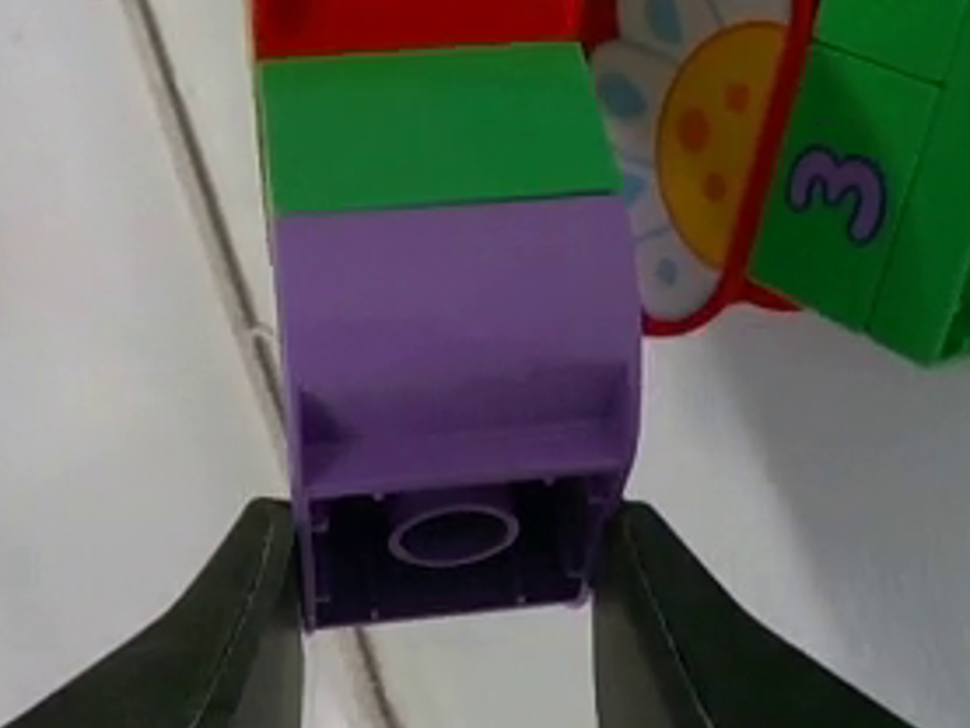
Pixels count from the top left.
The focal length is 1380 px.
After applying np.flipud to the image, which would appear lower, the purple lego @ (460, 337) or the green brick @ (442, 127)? The green brick
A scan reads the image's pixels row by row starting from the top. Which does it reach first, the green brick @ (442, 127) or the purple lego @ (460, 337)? The green brick
